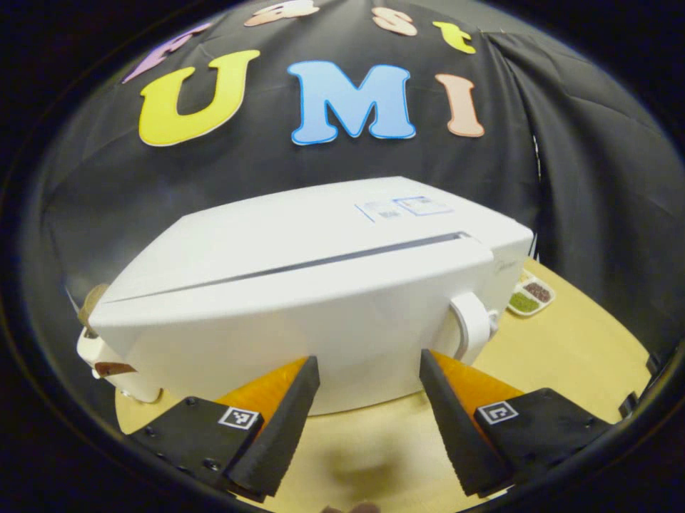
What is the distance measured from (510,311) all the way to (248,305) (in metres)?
0.52

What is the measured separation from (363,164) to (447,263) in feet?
1.92

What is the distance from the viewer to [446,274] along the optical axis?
0.451ft

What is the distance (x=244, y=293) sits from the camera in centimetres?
12.5

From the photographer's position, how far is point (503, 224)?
0.18m

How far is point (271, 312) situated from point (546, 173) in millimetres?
1159

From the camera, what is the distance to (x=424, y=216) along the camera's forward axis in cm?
20.4

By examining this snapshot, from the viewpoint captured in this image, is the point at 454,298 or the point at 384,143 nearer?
the point at 454,298

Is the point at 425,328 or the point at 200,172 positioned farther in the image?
the point at 200,172

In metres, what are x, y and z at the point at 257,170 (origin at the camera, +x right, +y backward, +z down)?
(-0.236, -0.552, -0.265)

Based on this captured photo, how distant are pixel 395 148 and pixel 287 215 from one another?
1.835 feet

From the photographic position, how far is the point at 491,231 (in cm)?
16.7

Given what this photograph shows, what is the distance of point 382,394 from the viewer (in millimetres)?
227

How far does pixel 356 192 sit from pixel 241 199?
16.26 inches

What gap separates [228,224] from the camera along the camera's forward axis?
0.24 m

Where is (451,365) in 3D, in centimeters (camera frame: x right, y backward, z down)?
(6.3, -10.9, 7.4)

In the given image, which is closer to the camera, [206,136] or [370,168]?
[206,136]

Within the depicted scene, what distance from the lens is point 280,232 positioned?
194 mm

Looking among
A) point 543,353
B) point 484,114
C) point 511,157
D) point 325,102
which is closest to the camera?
point 543,353

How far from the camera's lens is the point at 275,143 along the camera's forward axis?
0.53 metres

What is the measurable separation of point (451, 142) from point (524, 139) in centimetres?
44.1

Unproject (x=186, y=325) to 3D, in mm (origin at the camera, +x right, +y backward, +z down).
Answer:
(-101, -113, 49)

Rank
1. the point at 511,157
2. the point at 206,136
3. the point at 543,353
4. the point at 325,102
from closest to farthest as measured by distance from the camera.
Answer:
the point at 543,353 < the point at 206,136 < the point at 325,102 < the point at 511,157
